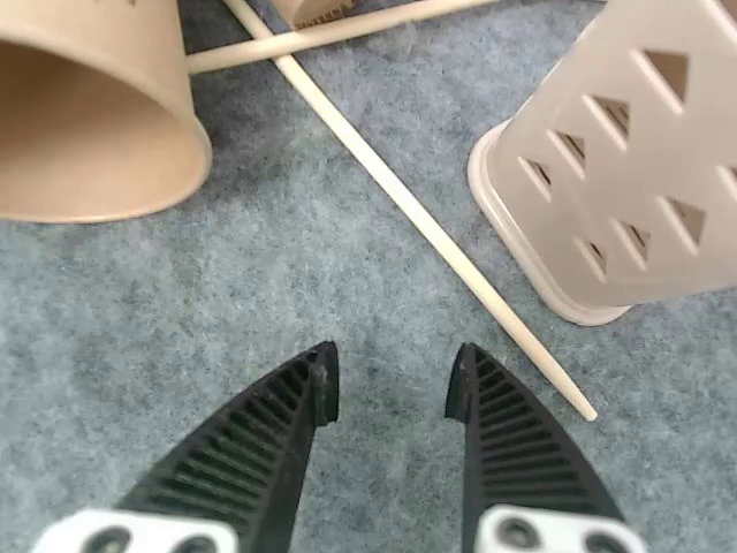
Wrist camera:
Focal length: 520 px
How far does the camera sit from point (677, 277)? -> ~11.7 cm
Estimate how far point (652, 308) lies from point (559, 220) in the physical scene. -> ~5.4 cm
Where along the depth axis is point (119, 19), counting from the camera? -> ~9.8 cm
